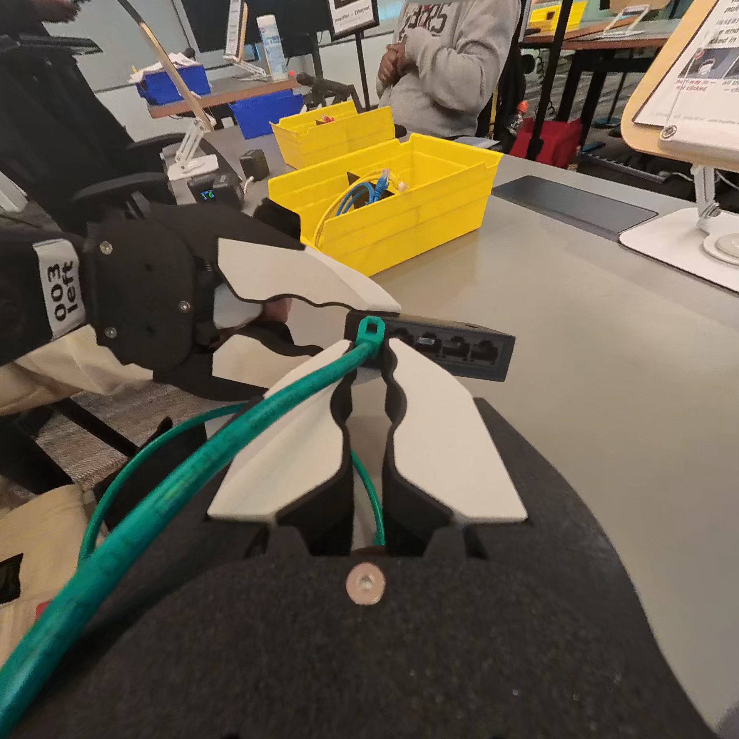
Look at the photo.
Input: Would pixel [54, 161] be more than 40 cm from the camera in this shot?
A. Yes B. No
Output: A.
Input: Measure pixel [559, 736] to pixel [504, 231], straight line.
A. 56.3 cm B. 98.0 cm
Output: A.
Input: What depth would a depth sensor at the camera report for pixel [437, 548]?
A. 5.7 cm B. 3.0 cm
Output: A.
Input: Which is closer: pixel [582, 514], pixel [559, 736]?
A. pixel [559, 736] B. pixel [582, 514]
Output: A.
